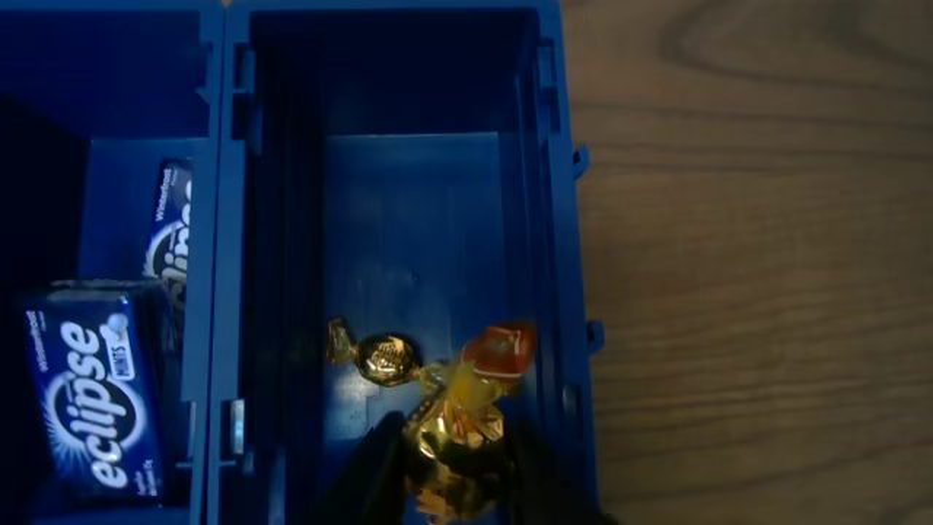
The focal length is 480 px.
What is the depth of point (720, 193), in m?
0.231
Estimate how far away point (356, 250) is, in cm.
20.9
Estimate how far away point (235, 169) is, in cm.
13.1
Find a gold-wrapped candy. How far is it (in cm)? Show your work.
Location: (384, 358)
Opposite edges: (327, 341), (419, 370)
Size in the image = √((419 - 327)² + (370 - 341)²) = 96 px
Real size ≈ 4.1 cm
Distance = focal length × real size / size in the image = 480 × 4.1 / 96 = 20.5 cm
